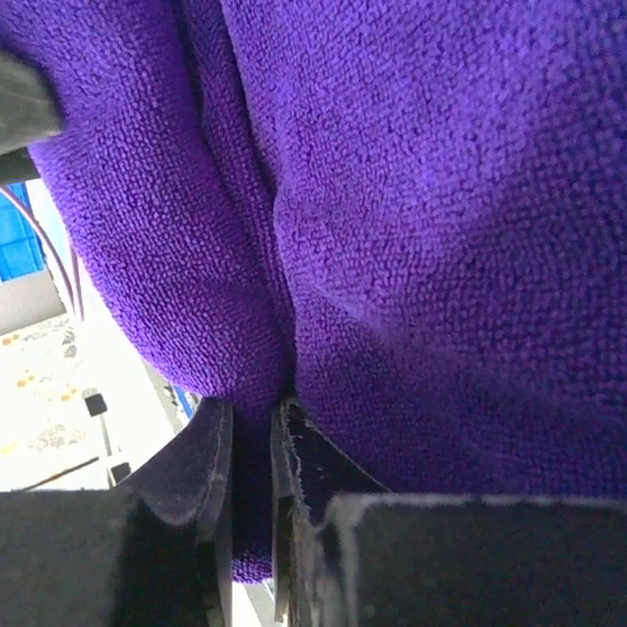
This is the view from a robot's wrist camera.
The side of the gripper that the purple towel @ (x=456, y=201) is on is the right.
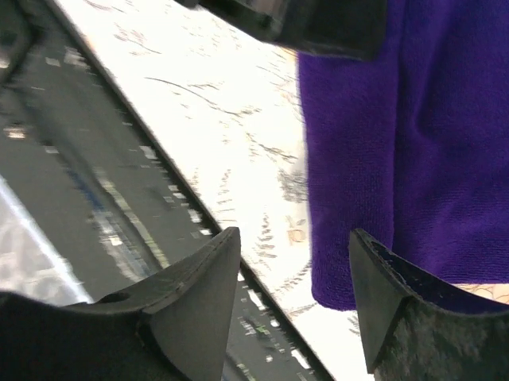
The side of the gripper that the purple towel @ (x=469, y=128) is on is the right.
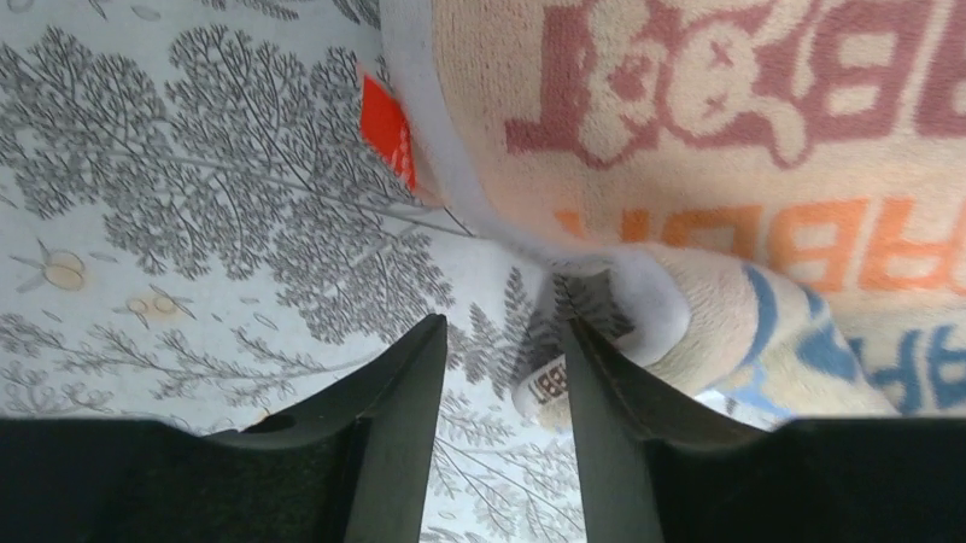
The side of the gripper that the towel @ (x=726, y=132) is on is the right.
